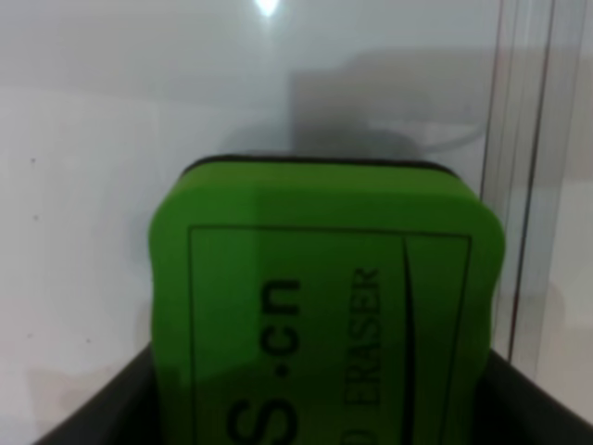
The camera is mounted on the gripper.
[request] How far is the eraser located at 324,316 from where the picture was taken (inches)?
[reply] ~3.7 in
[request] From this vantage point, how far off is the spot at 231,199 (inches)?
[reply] ~3.5 in
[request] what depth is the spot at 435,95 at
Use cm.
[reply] ~13.7 cm
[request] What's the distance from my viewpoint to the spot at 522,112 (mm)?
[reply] ~140 mm
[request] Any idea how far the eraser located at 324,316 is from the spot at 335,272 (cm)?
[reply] ~0.8 cm
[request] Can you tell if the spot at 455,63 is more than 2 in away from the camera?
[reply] yes
